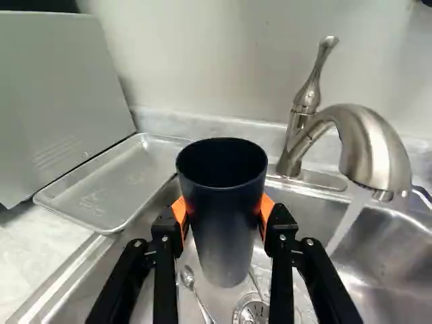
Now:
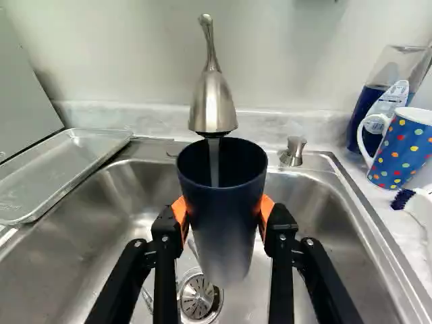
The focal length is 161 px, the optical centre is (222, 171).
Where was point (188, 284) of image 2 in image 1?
[245, 309]
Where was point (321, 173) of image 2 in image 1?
[418, 215]
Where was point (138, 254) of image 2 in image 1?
on the gripper
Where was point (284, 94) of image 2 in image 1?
hidden
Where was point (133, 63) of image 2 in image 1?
[212, 76]
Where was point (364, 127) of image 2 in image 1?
out of view
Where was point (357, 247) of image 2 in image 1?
out of view
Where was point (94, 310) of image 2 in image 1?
on the gripper
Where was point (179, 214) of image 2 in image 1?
on the gripper
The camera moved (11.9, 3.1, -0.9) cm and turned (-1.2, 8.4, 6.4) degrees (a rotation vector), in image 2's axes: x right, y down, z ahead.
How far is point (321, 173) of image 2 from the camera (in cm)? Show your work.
Same point in image 1: (418, 215)
Lens distortion: too large to triangulate
Depth by eye ≈ 36.4 cm
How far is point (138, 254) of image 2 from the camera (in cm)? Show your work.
Same point in image 1: it moves with the camera, so can't triangulate
Depth by eye ≈ 11.2 cm
